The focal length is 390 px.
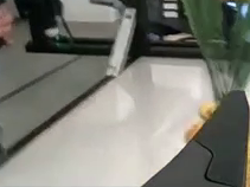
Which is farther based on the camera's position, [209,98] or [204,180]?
[209,98]

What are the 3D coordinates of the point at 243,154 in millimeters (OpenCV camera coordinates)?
(21, 11, 67)

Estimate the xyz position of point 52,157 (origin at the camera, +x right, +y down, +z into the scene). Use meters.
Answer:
(-0.080, 0.074, 0.498)

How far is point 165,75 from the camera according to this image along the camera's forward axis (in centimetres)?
70.7

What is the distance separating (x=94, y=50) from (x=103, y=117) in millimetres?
320

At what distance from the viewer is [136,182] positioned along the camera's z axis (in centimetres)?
42.5

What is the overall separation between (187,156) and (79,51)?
0.832 metres

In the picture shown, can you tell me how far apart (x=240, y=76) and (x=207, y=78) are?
38.0 centimetres

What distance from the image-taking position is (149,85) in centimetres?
66.8

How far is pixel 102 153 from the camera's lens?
49.2cm

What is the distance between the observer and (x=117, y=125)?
21.84 inches

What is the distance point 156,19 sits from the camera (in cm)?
82.6

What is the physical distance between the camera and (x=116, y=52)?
760mm

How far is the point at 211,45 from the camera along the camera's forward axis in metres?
0.307

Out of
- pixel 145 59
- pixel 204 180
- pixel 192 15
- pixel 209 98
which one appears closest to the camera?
pixel 204 180

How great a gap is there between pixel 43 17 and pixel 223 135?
0.855 metres

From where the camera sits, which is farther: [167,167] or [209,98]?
[209,98]

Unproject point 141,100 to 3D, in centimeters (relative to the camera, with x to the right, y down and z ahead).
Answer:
(2.8, 1.0, 62.0)

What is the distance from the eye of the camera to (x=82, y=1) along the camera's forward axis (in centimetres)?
444.9

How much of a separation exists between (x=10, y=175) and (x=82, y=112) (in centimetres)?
15.5

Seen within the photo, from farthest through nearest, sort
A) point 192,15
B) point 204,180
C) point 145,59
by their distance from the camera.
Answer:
point 145,59 → point 192,15 → point 204,180

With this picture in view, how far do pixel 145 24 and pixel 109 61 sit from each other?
10.5 cm

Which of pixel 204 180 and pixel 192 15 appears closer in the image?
pixel 204 180
